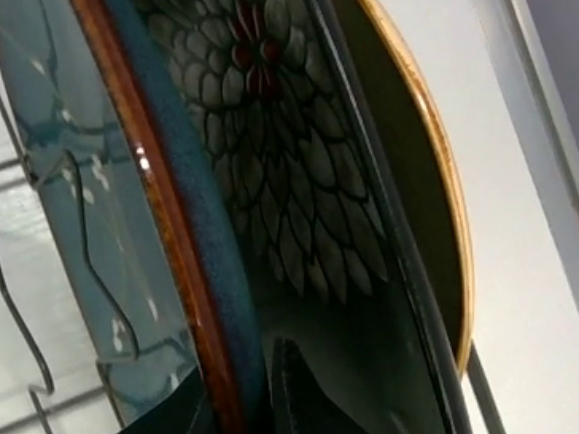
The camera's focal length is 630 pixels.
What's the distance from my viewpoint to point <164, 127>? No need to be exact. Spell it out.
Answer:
ten centimetres
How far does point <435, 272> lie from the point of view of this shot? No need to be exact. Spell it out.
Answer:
thirteen centimetres
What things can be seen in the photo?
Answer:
Several plates in different colours, a wire rack, a pale surface and the dark tips of a gripper.
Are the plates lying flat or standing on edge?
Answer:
Standing on edge
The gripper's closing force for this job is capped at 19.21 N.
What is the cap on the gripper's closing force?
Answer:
19.21 N
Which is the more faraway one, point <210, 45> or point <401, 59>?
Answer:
point <210, 45>
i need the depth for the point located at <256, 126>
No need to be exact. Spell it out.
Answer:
eighteen centimetres
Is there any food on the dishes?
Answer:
No, none is visible.
